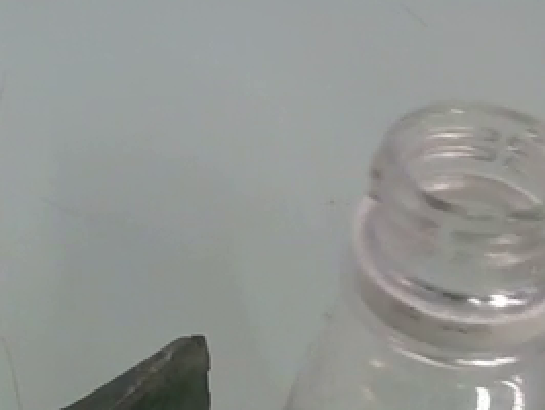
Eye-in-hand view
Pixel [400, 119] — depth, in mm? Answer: 451
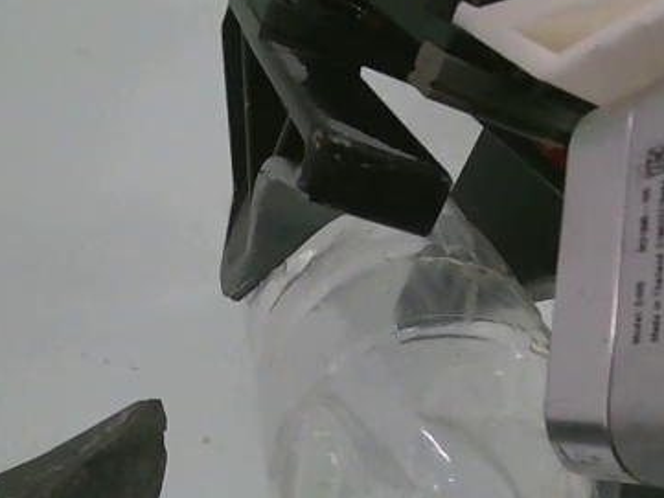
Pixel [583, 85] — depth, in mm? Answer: 82
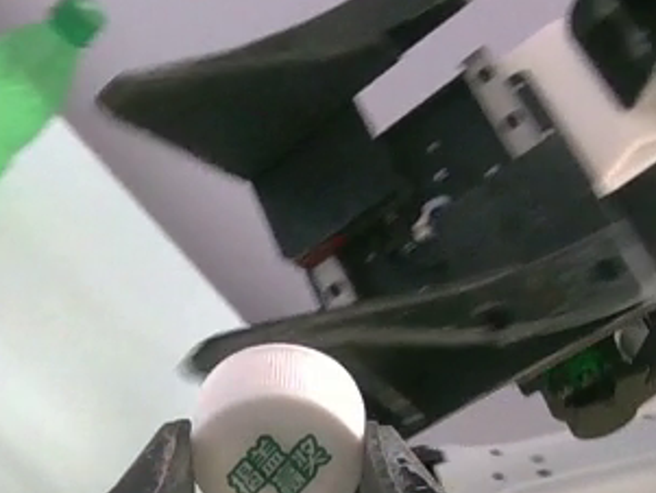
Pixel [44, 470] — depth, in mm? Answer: 490
